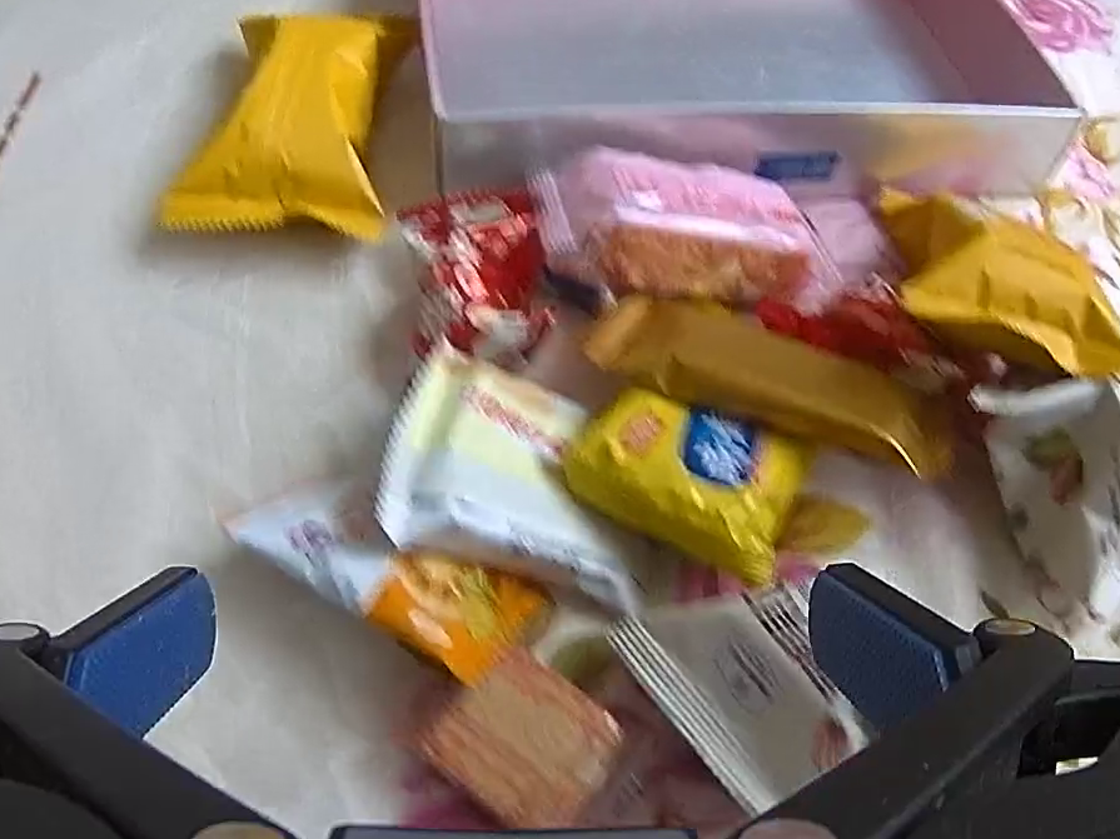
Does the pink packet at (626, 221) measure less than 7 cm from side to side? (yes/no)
Yes.
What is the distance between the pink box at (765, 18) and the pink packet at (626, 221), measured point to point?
Approximately 19.6 cm.
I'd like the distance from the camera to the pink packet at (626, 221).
Approximately 26.8 cm.
